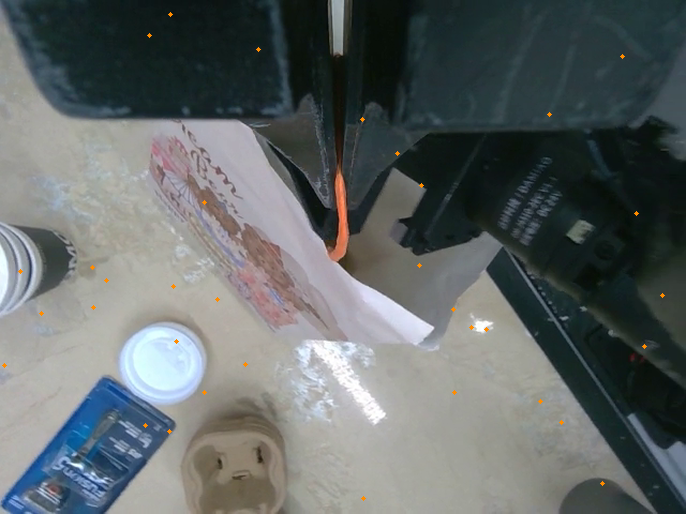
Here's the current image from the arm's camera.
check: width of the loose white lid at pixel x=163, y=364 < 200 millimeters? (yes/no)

yes

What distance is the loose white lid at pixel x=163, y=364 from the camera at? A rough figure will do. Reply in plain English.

I'd estimate 476 millimeters.

